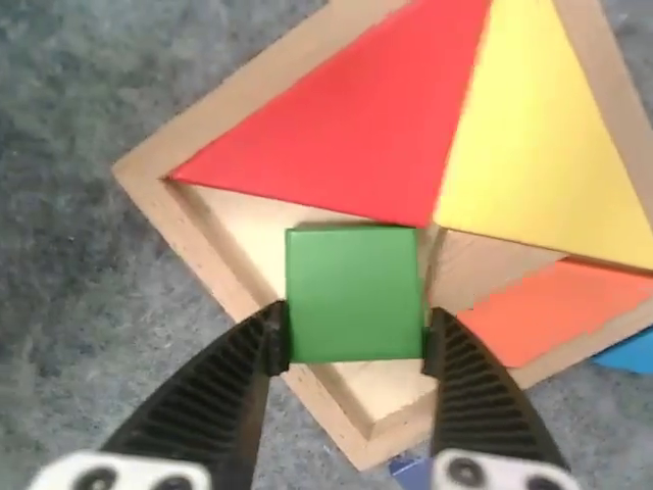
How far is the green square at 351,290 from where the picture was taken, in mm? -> That's 117 millimetres.
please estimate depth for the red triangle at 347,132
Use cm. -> 12 centimetres from the camera.
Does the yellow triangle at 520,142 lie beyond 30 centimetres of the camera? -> No.
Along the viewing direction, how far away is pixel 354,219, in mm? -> Around 129 millimetres.
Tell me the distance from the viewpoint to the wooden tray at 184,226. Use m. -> Around 0.12 metres.
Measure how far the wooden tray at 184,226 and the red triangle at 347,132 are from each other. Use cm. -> That's roughly 5 centimetres.
